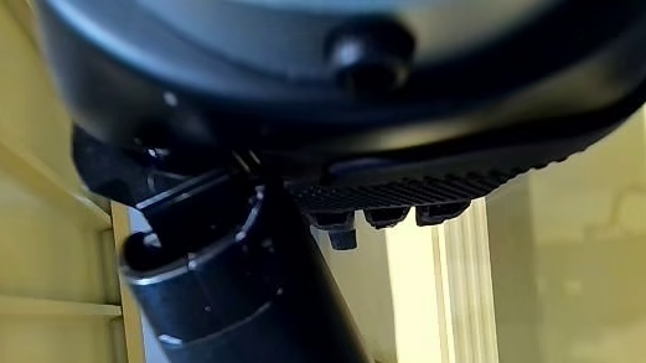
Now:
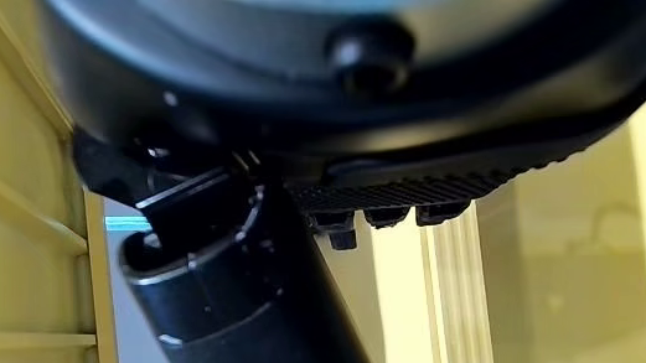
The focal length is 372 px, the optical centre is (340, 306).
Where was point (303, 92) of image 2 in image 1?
on the gripper
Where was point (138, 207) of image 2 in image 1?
on the gripper
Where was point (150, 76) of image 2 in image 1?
on the gripper
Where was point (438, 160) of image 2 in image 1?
on the gripper
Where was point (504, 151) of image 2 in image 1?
on the gripper
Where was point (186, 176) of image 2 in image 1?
on the gripper
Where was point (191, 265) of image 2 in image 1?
on the gripper
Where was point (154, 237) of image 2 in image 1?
on the gripper
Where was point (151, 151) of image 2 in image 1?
on the gripper
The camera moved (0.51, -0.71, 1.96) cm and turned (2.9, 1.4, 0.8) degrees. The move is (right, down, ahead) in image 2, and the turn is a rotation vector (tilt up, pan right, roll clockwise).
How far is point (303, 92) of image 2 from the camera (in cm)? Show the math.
Match in image 1: it moves with the camera, so can't triangulate
Depth ≈ 4.7 cm
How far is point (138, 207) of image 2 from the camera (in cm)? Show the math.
Match in image 1: it moves with the camera, so can't triangulate
Depth ≈ 5.7 cm
